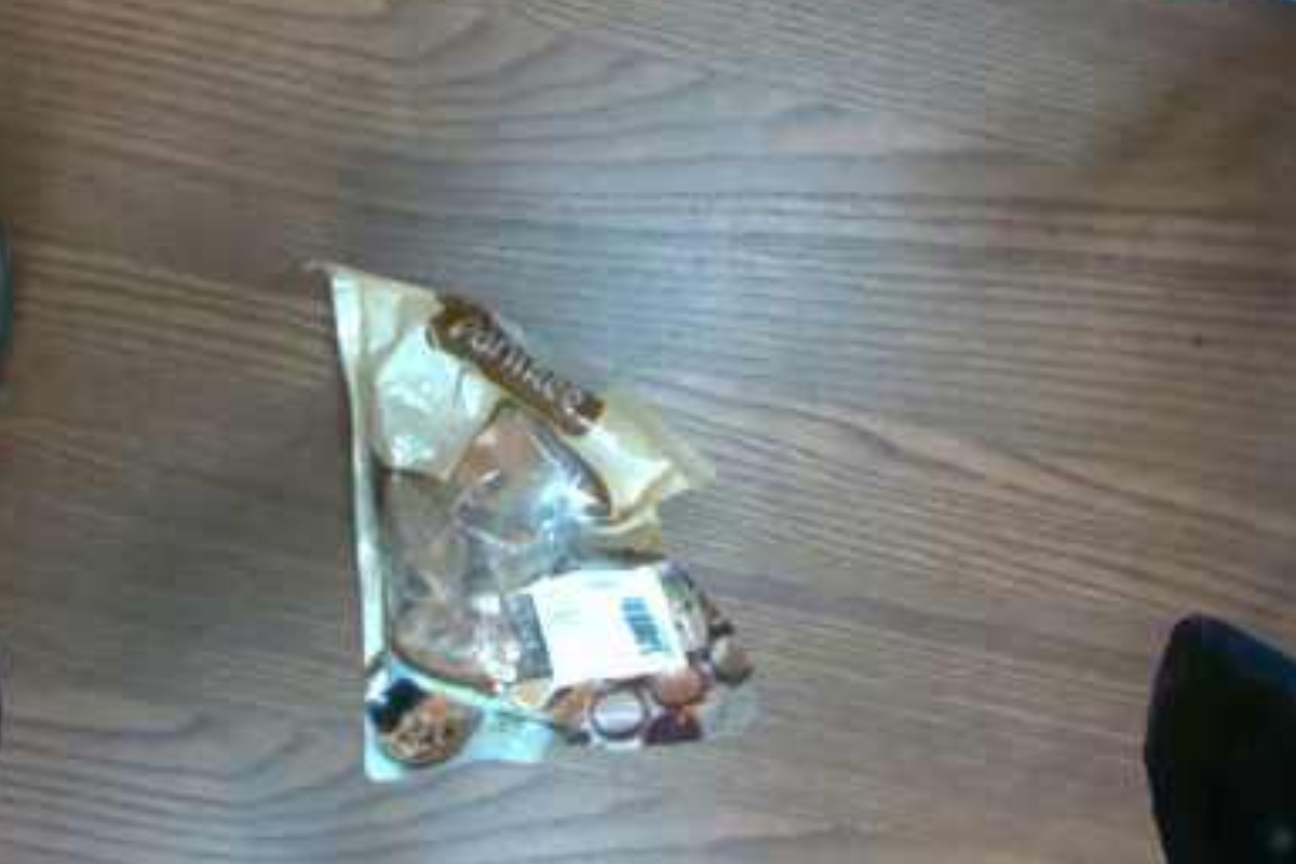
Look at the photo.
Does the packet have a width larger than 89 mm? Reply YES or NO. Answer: YES.
